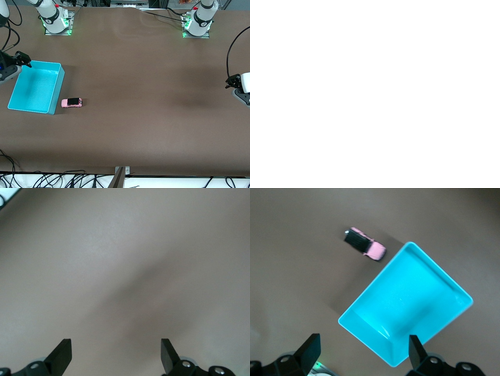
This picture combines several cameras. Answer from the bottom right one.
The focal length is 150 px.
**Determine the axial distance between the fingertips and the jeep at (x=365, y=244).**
Approximately 30.9 centimeters.

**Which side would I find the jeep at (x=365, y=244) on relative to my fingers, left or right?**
Left, judging by the image.

